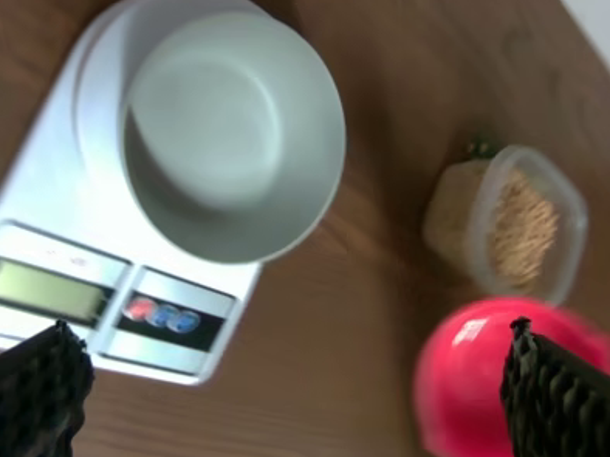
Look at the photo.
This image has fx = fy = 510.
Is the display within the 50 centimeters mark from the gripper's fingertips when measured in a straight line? Yep
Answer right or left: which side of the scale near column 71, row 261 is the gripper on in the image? right
